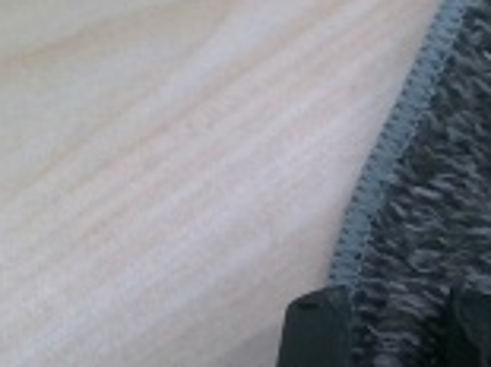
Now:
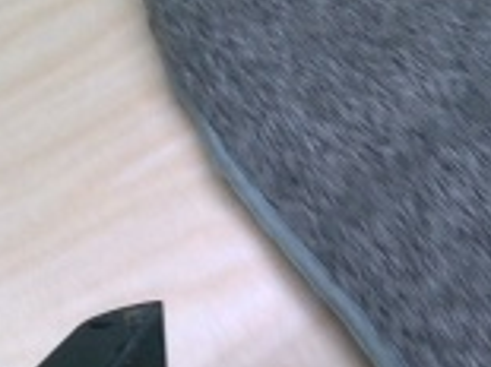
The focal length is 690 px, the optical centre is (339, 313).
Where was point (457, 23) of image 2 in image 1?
out of view
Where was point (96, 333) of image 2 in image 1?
on the gripper
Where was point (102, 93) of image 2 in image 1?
out of view
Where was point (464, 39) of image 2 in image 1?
out of view
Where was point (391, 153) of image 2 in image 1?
out of view
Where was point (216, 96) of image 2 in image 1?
out of view
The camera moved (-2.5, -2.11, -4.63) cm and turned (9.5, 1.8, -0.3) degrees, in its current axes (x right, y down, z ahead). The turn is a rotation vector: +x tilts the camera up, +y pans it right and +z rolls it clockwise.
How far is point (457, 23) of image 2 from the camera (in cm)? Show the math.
Same point in image 1: out of view, so can't triangulate
Depth: about 24.3 cm
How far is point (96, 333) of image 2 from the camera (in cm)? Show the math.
Same point in image 1: it moves with the camera, so can't triangulate
Depth: about 9.0 cm
